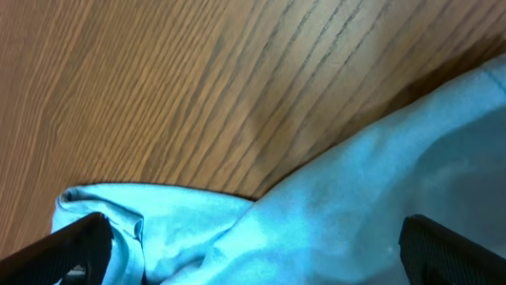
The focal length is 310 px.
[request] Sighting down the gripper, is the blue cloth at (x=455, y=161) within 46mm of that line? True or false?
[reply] False
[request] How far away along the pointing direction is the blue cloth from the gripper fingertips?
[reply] 53mm
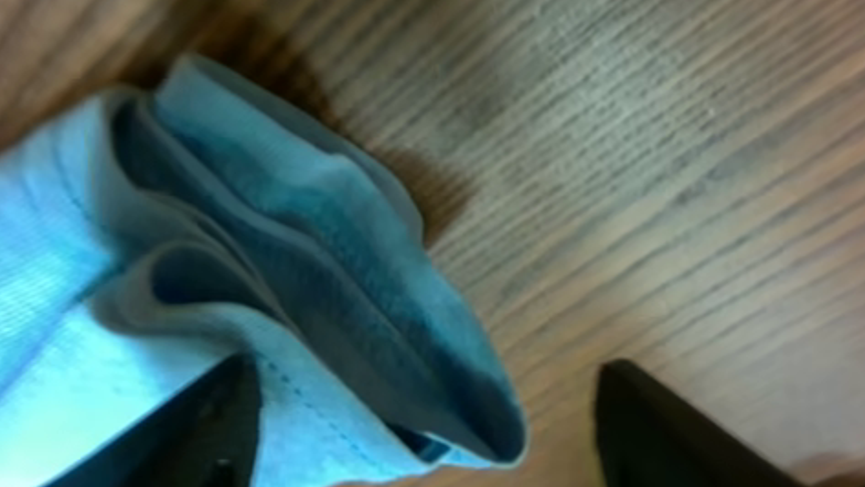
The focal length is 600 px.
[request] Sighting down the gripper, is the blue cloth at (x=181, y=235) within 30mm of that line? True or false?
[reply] False
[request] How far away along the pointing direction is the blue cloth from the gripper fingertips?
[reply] 16mm
